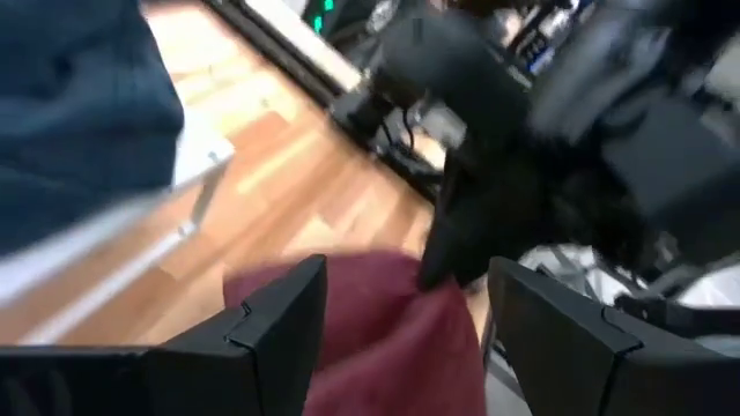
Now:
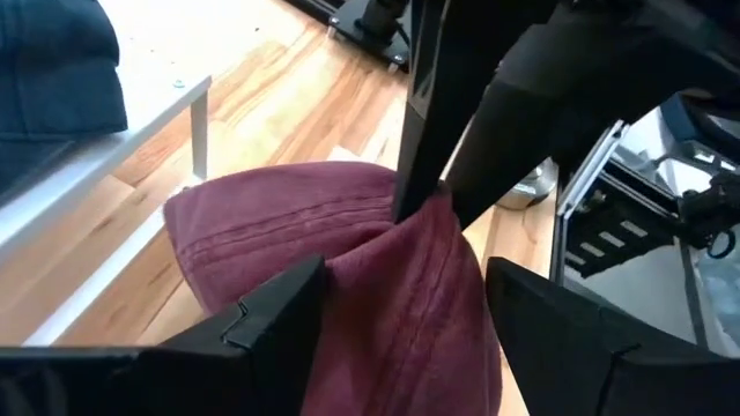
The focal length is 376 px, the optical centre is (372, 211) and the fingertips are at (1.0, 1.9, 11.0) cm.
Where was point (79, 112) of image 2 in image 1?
[141, 172]
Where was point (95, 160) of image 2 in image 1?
[134, 205]
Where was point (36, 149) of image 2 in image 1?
[95, 193]
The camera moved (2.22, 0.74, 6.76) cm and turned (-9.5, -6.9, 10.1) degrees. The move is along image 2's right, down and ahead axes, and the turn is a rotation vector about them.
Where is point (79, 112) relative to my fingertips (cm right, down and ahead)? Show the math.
Match in image 1: (141, 172)
Lens distortion: small
With the camera's turn undone = (141, 172) rotated by (9.5, 6.9, -10.1) degrees = (187, 148)
Disparity in x = 187 - 79 = 108 px
Pixels from centre = 187 - 372 = -185 px
Depth = (focal length × move right - pixels from centre × move ahead) / disparity = (376 × 2.22 - (-185) × 6.76) / 108 = (834.72 - (-1250.6)) / 108 = 2085.32 / 108 = 19.3 cm
Right of the camera ≈ -15.3 cm
Down from the camera ≈ -5.2 cm
From the fingertips = (right, down, depth) - fingertips = (-15.3, -5.2, 19.3) - (1.0, 1.9, 11.0) = (-16.3, -7.1, 8.3) cm
Would closing now pinch that exact spot? no
